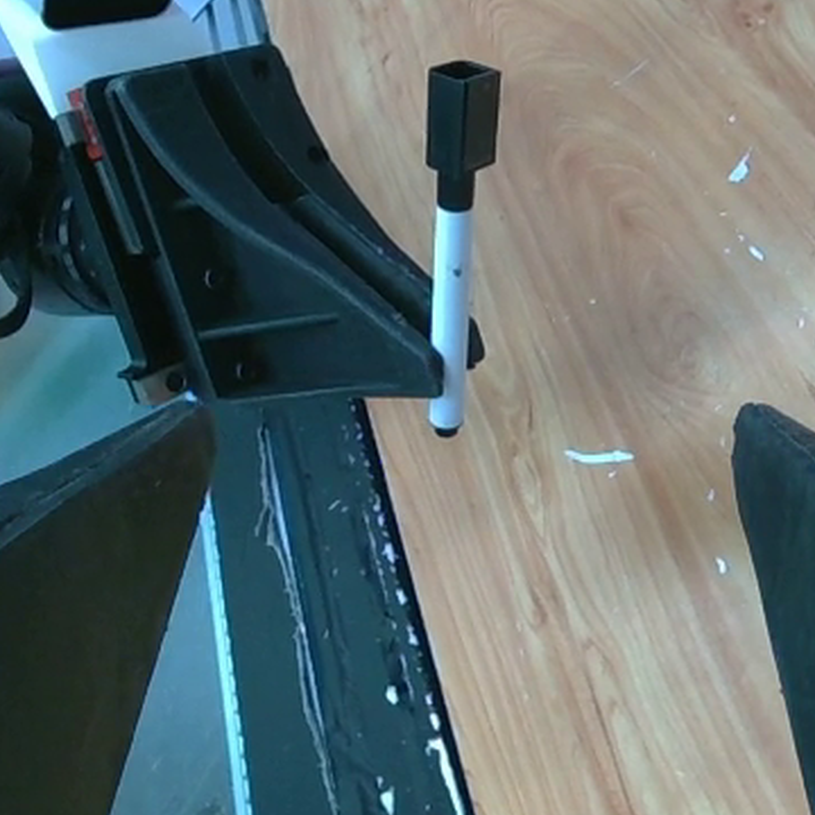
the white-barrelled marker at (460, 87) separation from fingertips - 3.1 inches
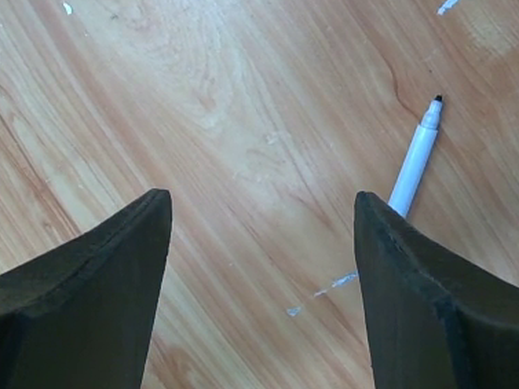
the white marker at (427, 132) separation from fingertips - 4.3 inches
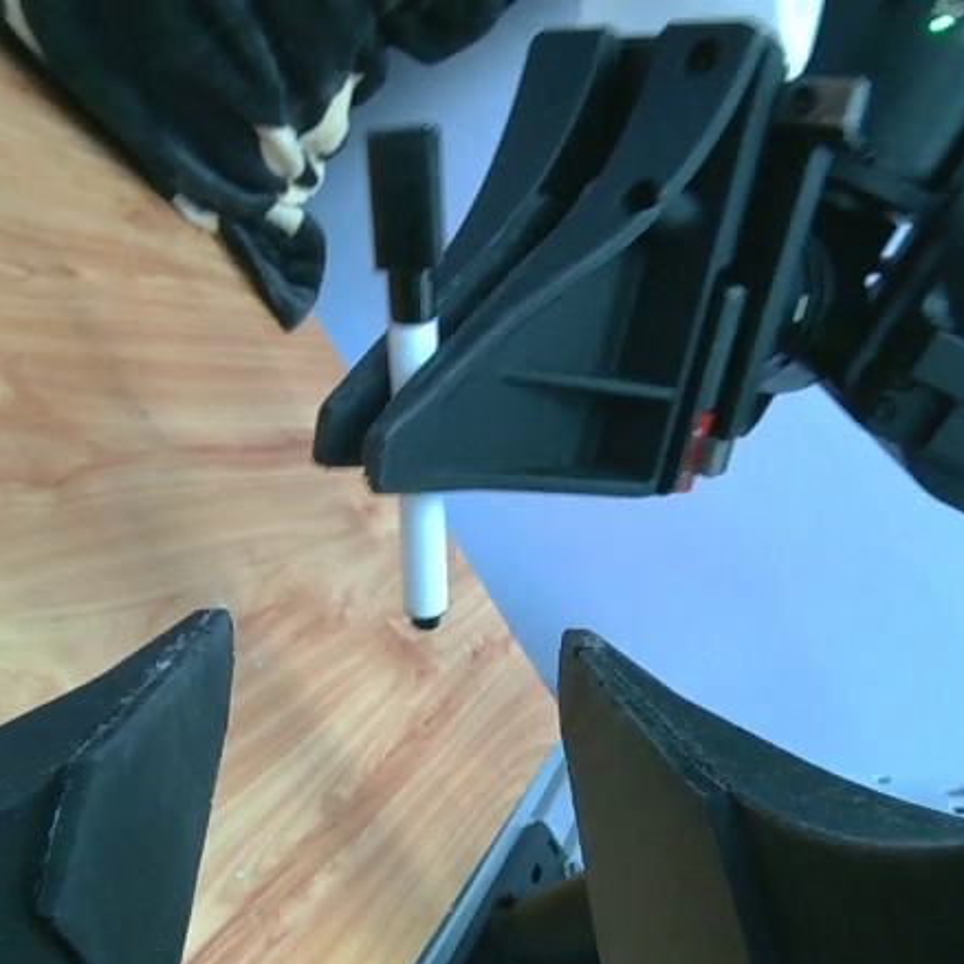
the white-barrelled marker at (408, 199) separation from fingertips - 3.0 inches
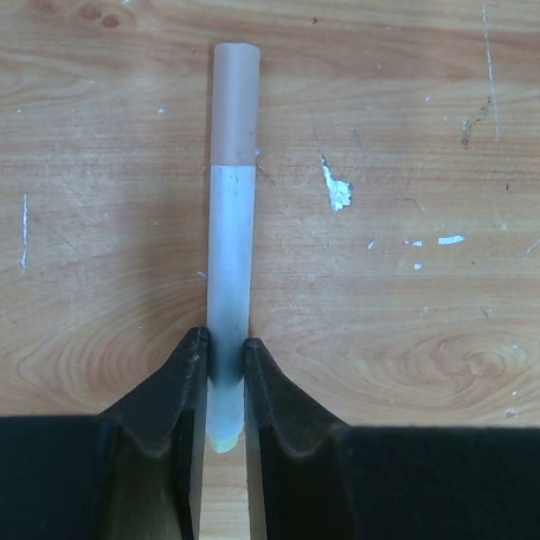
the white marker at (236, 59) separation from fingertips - 3.3 inches
